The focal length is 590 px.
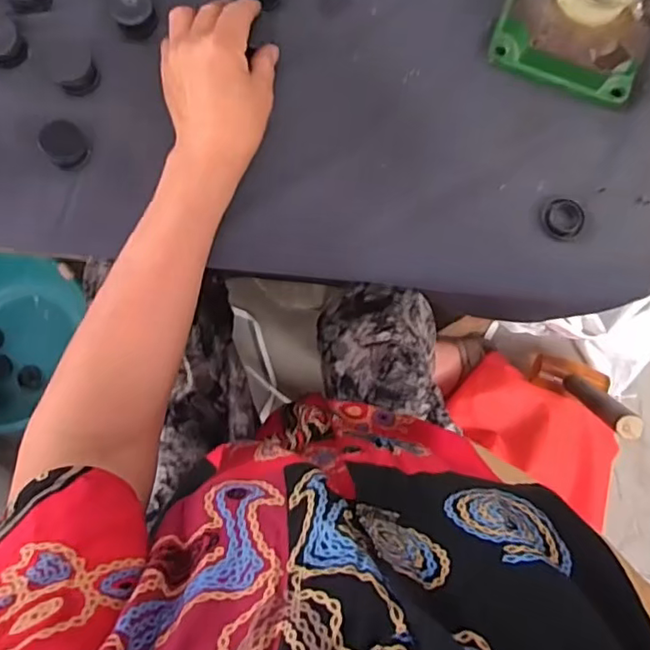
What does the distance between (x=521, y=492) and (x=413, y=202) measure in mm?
230

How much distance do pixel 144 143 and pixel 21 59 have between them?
0.385 ft

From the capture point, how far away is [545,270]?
464mm

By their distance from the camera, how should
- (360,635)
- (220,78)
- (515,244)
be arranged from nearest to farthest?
(360,635), (220,78), (515,244)

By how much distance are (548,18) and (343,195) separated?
210 millimetres

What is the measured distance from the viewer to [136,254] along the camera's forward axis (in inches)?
15.55

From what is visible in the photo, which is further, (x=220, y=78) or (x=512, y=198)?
(x=512, y=198)

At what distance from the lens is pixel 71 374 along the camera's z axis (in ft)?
1.194

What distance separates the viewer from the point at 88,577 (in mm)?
278

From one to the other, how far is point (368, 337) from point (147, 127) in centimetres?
25.3

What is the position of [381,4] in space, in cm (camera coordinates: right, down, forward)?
(4.6, -26.4, 48.3)

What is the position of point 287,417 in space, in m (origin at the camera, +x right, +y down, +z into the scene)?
(-0.037, 0.093, 0.589)

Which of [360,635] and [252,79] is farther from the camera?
[252,79]

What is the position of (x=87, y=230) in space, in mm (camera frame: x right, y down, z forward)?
(-184, -73, 455)

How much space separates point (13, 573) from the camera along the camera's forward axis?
27.6 cm

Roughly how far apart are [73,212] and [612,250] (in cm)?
41.9

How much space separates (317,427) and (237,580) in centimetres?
22.8

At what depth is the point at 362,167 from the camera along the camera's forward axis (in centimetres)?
46.2

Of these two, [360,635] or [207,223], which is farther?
[207,223]

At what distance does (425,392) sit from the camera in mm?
543

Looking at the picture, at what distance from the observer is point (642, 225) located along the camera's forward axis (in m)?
0.459

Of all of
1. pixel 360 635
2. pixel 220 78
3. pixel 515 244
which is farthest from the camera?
pixel 515 244

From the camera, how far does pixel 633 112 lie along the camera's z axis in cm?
47.1
